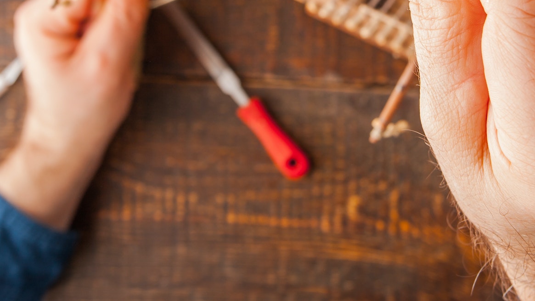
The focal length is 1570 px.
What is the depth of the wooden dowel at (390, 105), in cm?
99.6
